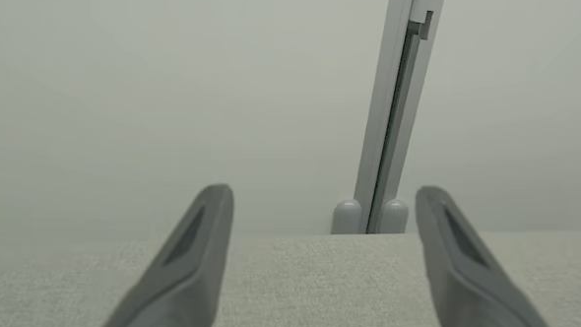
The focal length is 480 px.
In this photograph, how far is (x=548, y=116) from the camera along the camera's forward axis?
25.36 inches

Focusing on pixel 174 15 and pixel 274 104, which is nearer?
pixel 174 15

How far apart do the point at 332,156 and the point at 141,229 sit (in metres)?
0.26

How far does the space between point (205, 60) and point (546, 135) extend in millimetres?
477

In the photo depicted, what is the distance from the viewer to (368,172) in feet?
2.13

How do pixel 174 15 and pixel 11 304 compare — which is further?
pixel 174 15

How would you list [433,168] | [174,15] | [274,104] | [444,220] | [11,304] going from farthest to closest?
[433,168], [274,104], [174,15], [11,304], [444,220]

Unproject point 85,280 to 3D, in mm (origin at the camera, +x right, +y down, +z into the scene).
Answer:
(-120, 69, 293)

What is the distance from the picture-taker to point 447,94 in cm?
61.2

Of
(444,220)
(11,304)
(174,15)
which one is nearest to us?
(444,220)

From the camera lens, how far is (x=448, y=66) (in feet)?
1.96

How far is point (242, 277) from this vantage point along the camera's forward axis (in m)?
0.30

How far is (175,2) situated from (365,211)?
1.191 feet

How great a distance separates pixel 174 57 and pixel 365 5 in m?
0.22

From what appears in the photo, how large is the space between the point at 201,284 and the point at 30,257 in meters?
0.28

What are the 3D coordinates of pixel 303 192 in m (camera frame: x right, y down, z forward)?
(0.018, 0.039, 0.643)

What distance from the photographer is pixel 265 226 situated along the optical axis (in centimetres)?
65.5

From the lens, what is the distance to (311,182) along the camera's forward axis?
25.17 inches

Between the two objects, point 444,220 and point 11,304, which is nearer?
point 444,220

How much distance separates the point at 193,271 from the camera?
81 millimetres

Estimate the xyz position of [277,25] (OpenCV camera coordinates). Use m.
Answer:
(-0.014, -0.155, 0.544)

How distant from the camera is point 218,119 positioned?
58.3 cm

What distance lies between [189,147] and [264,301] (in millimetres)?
344
